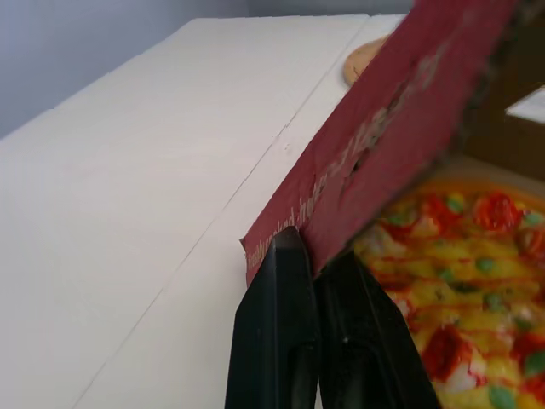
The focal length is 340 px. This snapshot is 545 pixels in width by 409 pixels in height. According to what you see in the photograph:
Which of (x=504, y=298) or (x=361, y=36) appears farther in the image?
(x=361, y=36)

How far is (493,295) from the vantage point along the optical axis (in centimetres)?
18.7

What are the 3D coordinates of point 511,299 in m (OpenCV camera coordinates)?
(0.131, 0.052, 0.183)

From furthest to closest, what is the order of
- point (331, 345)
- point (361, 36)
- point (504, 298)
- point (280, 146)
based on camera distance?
point (361, 36) > point (280, 146) > point (504, 298) > point (331, 345)

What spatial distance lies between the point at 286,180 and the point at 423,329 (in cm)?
11.6

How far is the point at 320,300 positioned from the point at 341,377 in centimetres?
1.4

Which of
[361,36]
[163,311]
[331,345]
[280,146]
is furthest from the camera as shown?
[361,36]

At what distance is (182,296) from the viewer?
24.4 centimetres

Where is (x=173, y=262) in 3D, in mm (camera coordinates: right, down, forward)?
(-80, 47, 267)

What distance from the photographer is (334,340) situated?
6.1cm

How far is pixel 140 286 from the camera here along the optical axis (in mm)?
256

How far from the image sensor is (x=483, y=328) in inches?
6.84

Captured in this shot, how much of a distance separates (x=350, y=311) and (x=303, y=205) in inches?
1.85

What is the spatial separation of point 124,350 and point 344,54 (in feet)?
1.556

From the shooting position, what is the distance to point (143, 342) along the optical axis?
0.730 feet

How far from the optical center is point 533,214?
0.215 metres

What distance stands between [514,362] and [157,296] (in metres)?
0.220

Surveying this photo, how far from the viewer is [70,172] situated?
39.4 centimetres

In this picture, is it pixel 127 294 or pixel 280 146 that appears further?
pixel 280 146

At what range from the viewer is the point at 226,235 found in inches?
11.00

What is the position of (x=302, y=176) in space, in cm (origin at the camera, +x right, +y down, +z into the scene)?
(1.0, -0.9, 11.6)

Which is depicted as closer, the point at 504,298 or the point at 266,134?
the point at 504,298

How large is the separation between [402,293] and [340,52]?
42.5 centimetres
